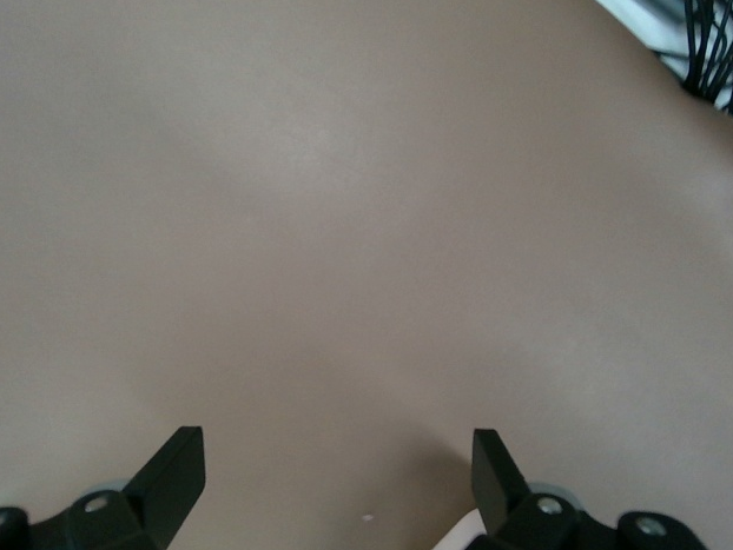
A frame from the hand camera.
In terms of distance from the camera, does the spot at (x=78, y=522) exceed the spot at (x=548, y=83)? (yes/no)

no

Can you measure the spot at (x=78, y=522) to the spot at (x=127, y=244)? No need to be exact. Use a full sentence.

The estimated distance from the spot at (x=127, y=244) to the spot at (x=78, y=522) is 494 mm.

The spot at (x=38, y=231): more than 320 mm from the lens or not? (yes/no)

yes

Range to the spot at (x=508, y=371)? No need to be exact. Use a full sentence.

The spot at (x=508, y=371) lies at roughly 503 mm from the camera.

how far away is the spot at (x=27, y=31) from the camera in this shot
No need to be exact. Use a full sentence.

The distance from the camera to the spot at (x=27, y=31) is 531 mm.

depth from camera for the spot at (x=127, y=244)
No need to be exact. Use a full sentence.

From the viewpoint of this photo, the spot at (x=127, y=244) is 533 mm away.

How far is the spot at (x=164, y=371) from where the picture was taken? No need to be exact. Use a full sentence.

The spot at (x=164, y=371) has a depth from the camera of 536 mm.

